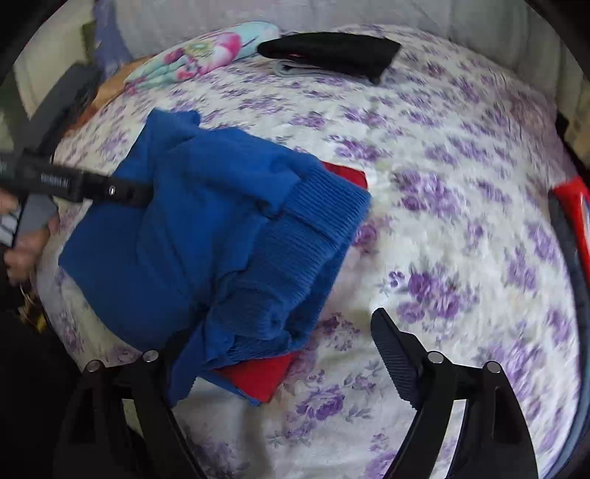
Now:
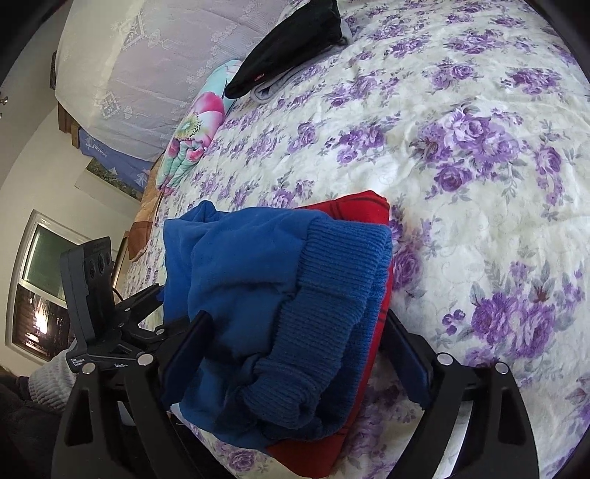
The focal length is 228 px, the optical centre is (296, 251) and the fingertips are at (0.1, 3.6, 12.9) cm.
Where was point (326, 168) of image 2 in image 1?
[323, 151]
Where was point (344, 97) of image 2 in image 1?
[356, 116]
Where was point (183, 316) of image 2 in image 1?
[141, 197]
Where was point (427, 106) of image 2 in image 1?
[413, 161]
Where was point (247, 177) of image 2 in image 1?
[238, 118]
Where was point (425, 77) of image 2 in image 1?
[422, 145]
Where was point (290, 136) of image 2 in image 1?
[297, 113]
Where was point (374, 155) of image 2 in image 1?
[364, 164]
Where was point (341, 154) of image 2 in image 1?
[339, 149]
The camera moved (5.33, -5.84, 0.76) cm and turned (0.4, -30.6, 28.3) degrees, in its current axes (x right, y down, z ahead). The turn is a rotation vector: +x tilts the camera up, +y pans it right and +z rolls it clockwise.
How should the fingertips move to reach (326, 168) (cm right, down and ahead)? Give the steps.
In image 1: (323, 151)
Lens distortion: small
Without the rotation = (323, 151) rotated by (-0.4, 30.6, -28.3) degrees = (397, 103)
Parallax in x = 397 - 326 = 71 px
Pixels from centre = 397 - 296 = 101 px
Depth = (focal length * move right - pixels from centre * move ahead) / parallax = (228 * 5.33 - 101 * 0.76) / 71 = (1215.24 - 76.76) / 71 = 1138.48 / 71 = 16.0 cm
Right of the camera ≈ 2.2 cm
Down from the camera ≈ -6.2 cm
From the fingertips = (right, down, depth) - fingertips = (2.2, -6.2, 16.0) - (0.1, 3.6, 12.9) = (2.1, -9.8, 3.1) cm
Is that point where the fingertips would close? no
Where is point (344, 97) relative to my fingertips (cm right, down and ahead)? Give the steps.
In image 1: (356, 116)
Lens distortion: too large to triangulate
Depth by eye ≈ 19.4 cm
Right of the camera ≈ 5.0 cm
Down from the camera ≈ -16.1 cm
From the fingertips = (right, down, depth) - fingertips = (5.0, -16.1, 19.4) - (0.1, 3.6, 12.9) = (4.9, -19.7, 6.5) cm
Is that point where the fingertips would close? no
